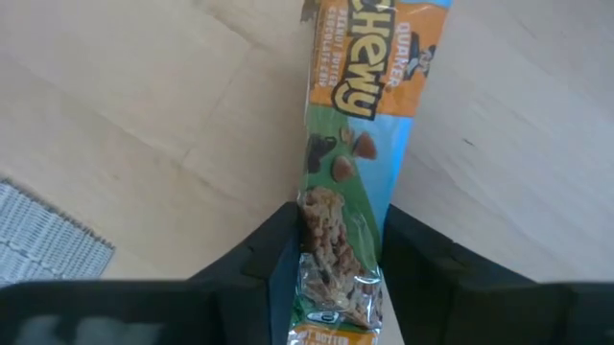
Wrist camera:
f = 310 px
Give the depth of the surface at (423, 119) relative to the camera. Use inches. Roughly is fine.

about 4 in

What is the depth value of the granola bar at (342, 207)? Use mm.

about 83 mm

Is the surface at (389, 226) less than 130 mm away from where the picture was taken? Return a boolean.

true

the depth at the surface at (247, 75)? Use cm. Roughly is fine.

about 9 cm

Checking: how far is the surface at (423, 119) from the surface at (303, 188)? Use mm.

about 41 mm

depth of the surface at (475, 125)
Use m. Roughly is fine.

about 0.09 m

